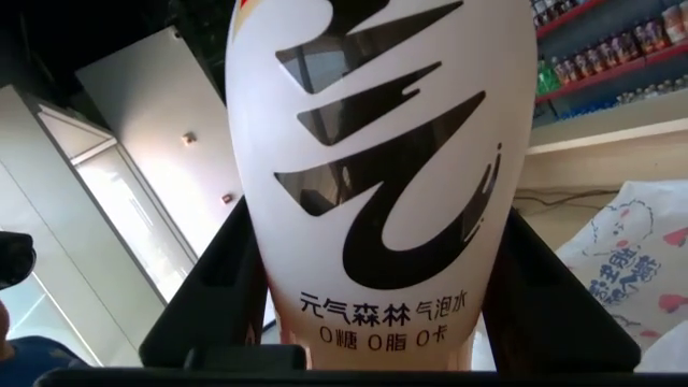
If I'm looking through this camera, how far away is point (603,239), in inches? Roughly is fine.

18 inches.

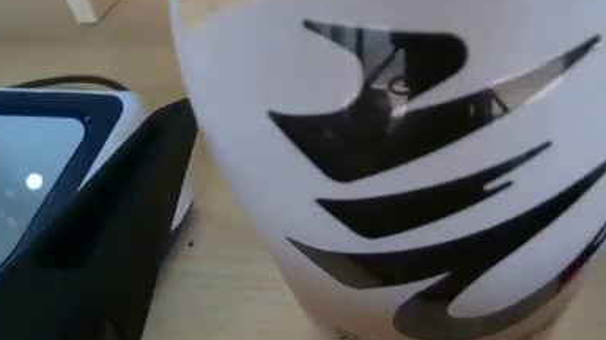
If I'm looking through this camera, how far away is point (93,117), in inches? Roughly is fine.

8 inches.

